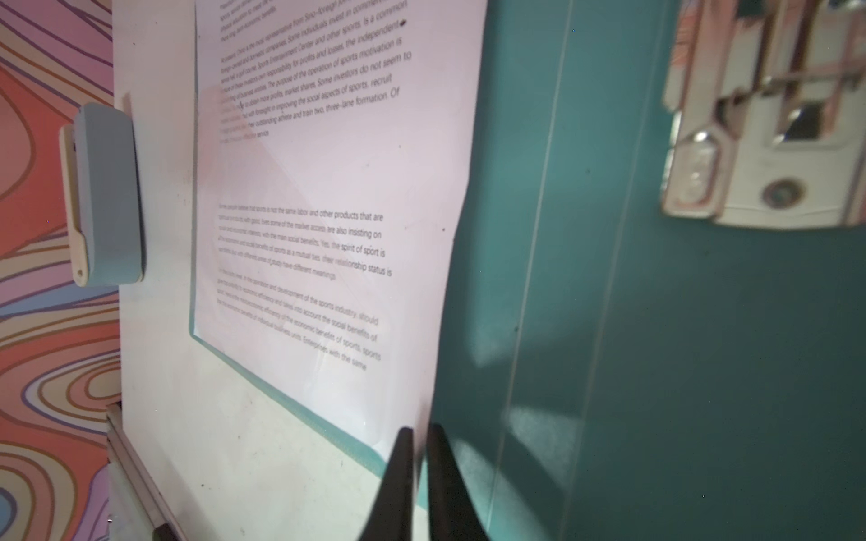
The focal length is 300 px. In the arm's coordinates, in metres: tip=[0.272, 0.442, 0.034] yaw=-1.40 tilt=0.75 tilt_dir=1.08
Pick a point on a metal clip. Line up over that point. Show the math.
Metal clip: pixel (765, 91)
Spot straight below the gripper: (440, 420)
Error right in the image ≈ 0.075 m
Error up in the image ≈ 0.084 m
Image right, in the arm's axes = (cos(yaw), sin(yaw)) = (cos(-1.40), sin(-1.40)) = (0.170, -0.985)
Image up, in the arm's axes = (-sin(yaw), cos(yaw)) = (0.985, 0.170)
Move = error right × image right + error up × image up = 0.075 × (0.170, -0.985) + 0.084 × (0.985, 0.170) = (0.095, -0.060) m
New position = tip + move = (0.272, 0.442) + (0.095, -0.060) = (0.367, 0.382) m
Distance to move = √(0.095² + (-0.060)²) = 0.112 m
Already lined up (within 0.02 m)? 0.112 ≥ 0.02, so no
